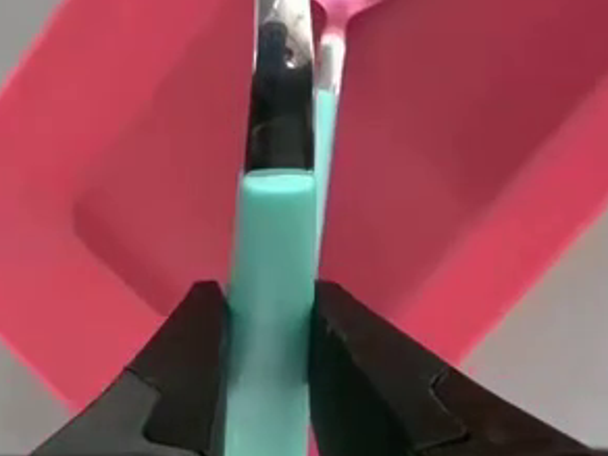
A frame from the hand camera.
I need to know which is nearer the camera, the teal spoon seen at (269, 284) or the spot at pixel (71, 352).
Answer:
the teal spoon seen at (269, 284)
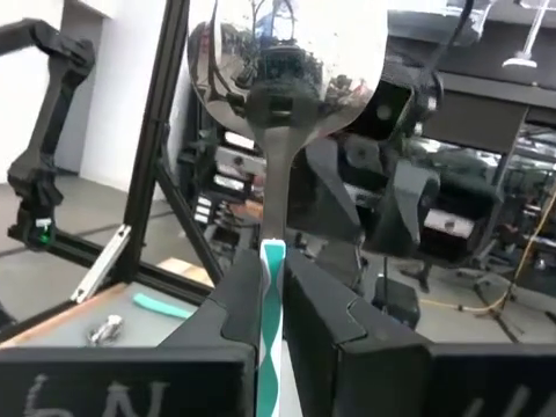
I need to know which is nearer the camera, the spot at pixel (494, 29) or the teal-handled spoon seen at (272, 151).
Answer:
the teal-handled spoon seen at (272, 151)
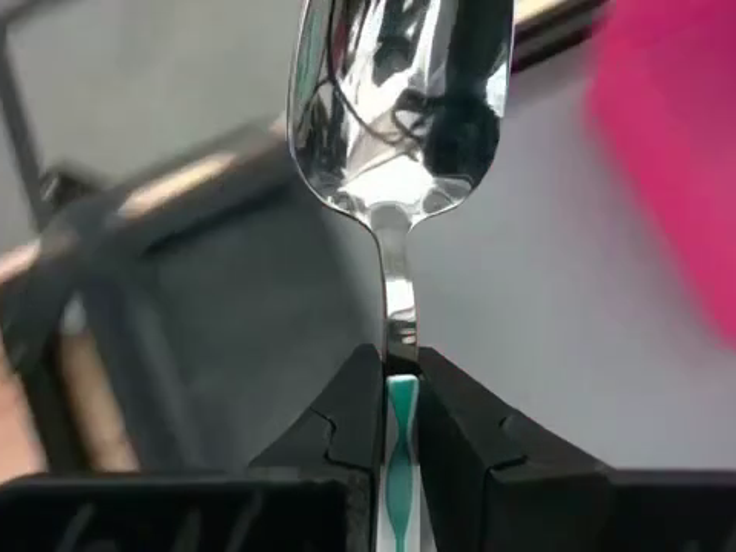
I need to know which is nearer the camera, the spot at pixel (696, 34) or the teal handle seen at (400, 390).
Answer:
the teal handle seen at (400, 390)
